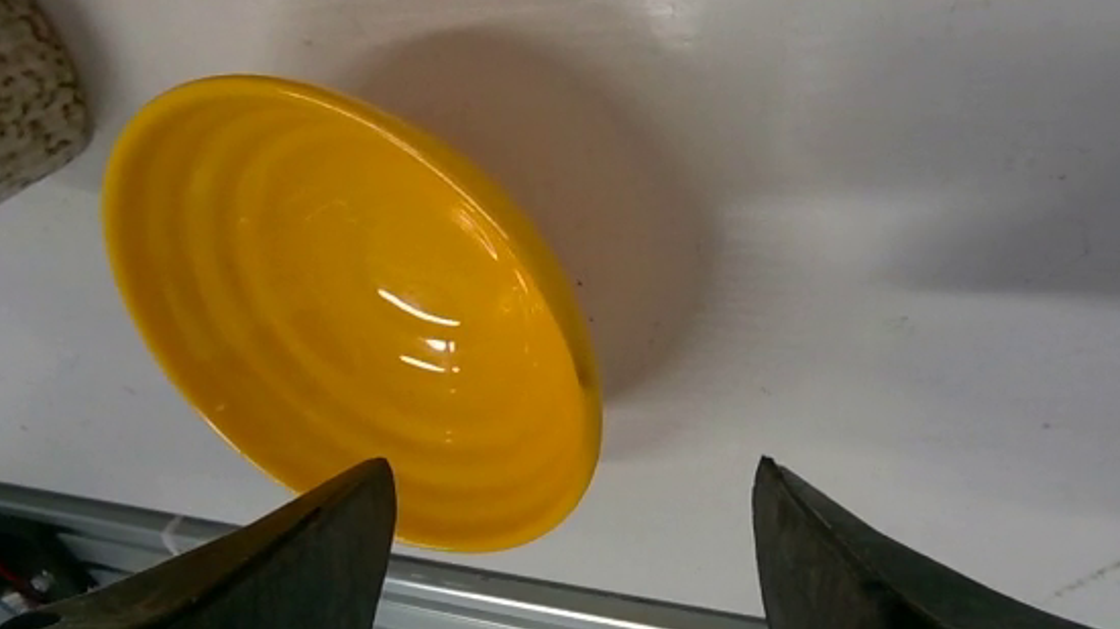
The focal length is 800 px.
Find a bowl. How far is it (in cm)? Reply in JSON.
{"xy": [330, 281], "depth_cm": 21.5}
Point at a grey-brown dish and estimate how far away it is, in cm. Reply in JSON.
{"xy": [9, 115], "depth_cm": 20.5}
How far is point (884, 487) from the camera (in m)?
0.212
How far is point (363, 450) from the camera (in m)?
0.229
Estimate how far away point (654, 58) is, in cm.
16.3
